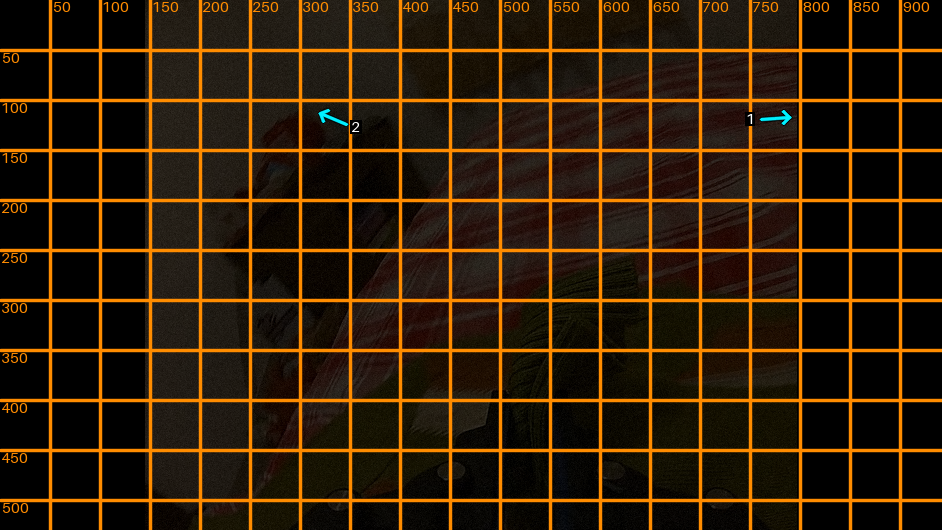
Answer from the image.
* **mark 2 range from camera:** 198cm
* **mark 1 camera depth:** 38cm
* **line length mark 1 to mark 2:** 228cm
